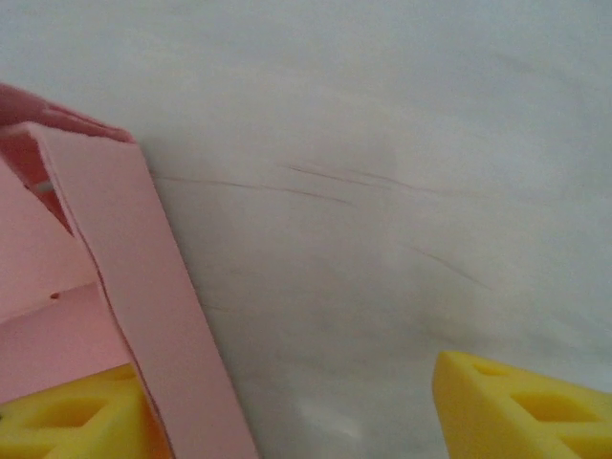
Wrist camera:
Q: Find which of the raised pink wall at 143,316 and the spot at 503,304 lies farther from the camera.
A: the spot at 503,304
Q: If you measured straight from the spot at 447,392 to the raised pink wall at 143,316 with a ruler, what would you get? Don't use digits.
A: seven centimetres
Q: Estimate the camera's range to the spot at 447,392. Don't use digits.
A: nine centimetres
Q: For this image, determine the depth of the spot at 434,104. Don't use digits.
A: ten centimetres
Q: How far is the spot at 527,42 from where the picture was taken? Don't use digits.
A: nine centimetres
Q: Work out how far the spot at 597,376 is from the camera's viewpoint. Don't use digits.
A: ten centimetres
Q: Estimate depth: the spot at 598,173. Don't use digits.
A: ten centimetres
